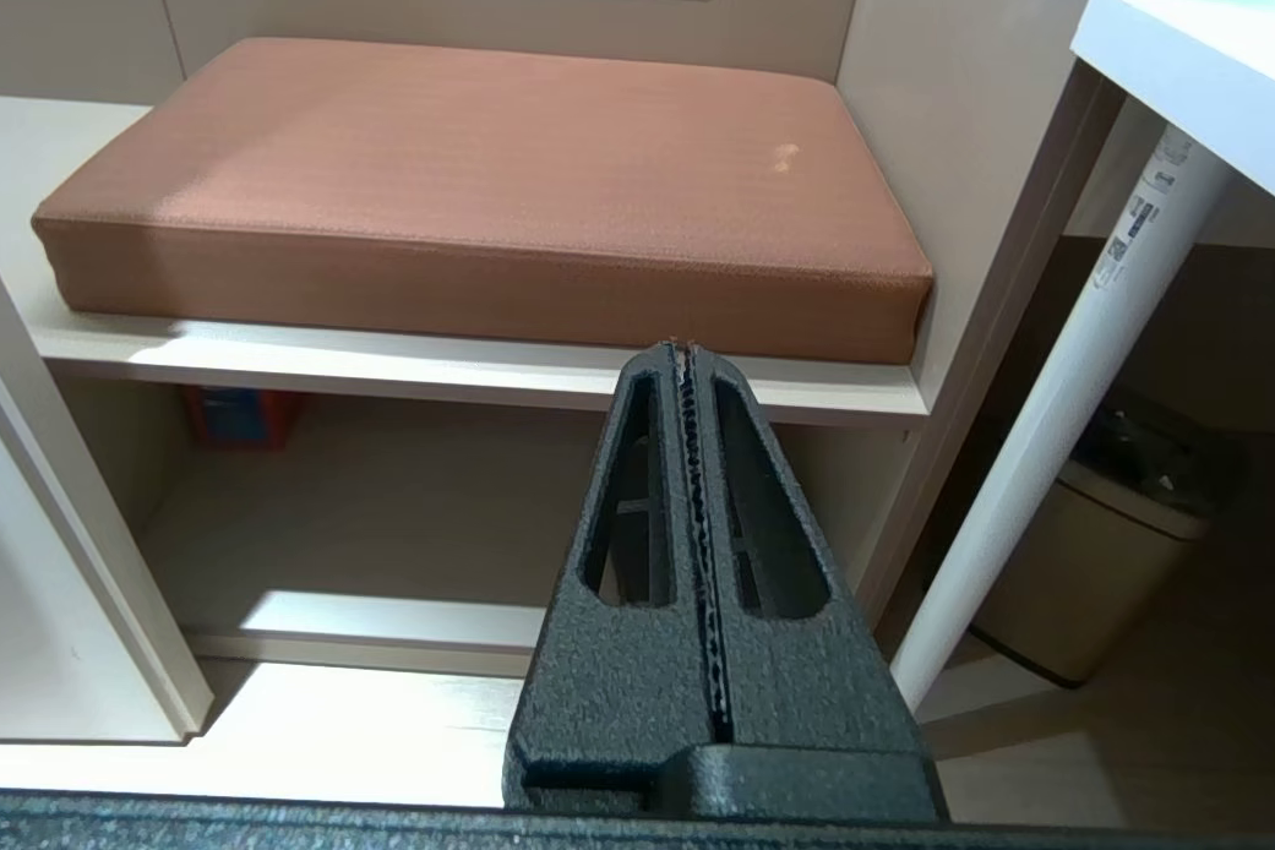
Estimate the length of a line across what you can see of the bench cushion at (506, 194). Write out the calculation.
Real size ≈ 66.7 cm
Edge pixels: (82, 167), (906, 221)
Size in the image = √((906 − 82)² + (221 − 167)²) = 826 px
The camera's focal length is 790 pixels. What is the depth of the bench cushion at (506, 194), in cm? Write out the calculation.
Depth = focal length × real size ÷ size in the image = 790 × 66.7 ÷ 826 = 63.8 cm
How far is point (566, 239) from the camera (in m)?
0.589
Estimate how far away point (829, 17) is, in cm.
88.0
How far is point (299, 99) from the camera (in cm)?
74.9
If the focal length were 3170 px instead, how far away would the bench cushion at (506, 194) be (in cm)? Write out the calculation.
Depth = focal length × real size ÷ size in the image = 3170 × 66.7 ÷ 826 = 256.0 cm
